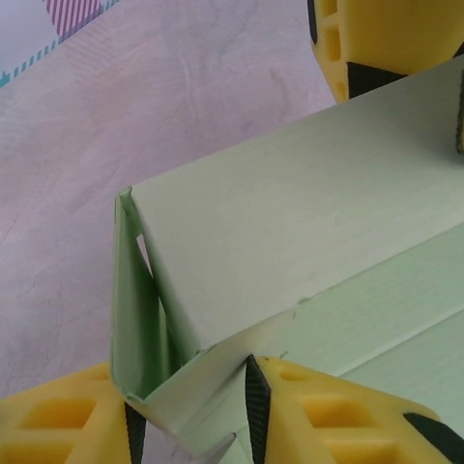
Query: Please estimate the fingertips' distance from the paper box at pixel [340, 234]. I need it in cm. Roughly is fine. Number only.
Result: 5
